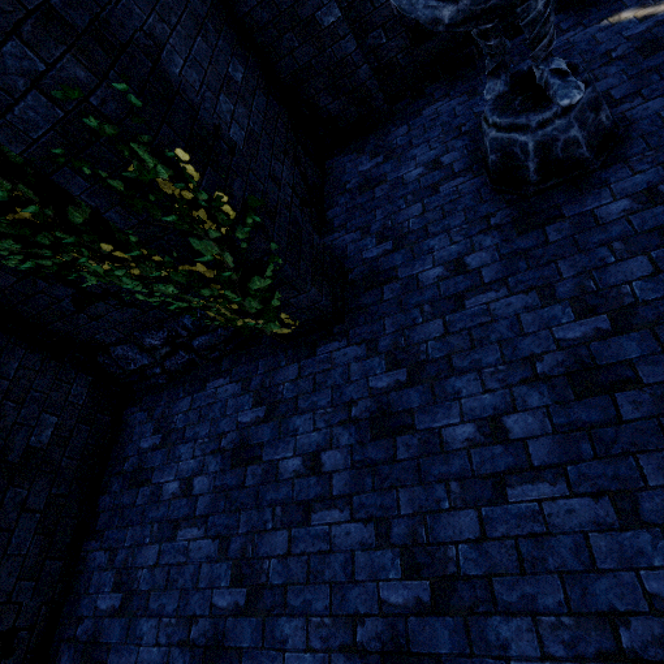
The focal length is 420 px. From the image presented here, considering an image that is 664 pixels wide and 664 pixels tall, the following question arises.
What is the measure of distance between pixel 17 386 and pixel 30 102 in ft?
10.9

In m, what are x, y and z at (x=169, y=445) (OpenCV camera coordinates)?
(-1.76, 1.23, 4.67)

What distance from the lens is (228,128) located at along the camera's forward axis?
12.5ft

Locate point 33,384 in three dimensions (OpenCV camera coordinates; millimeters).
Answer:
(-3239, 561, 4658)

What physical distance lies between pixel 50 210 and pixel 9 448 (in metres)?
2.65

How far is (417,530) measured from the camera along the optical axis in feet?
9.39

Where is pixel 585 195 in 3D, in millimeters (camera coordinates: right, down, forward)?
(2091, -1126, 3324)

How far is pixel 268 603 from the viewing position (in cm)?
320

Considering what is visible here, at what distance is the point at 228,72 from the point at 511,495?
4.50 m

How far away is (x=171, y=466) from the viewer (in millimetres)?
4496

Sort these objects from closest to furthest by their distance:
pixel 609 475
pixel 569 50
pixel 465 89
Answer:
pixel 609 475
pixel 569 50
pixel 465 89

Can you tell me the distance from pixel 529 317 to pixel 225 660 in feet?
11.1

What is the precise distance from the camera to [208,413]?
457 centimetres

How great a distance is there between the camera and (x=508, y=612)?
2.39 m

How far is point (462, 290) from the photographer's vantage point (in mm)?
3543

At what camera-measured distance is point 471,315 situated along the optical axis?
338 centimetres

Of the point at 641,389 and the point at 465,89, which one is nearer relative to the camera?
the point at 641,389

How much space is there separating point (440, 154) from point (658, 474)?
3.61 m

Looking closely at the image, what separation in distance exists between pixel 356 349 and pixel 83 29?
2920 mm

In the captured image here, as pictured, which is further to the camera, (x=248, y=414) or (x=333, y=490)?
(x=248, y=414)

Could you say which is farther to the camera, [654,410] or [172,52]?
[172,52]

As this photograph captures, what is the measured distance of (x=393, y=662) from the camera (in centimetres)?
260

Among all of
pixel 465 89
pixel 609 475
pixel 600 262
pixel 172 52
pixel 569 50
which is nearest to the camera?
pixel 609 475
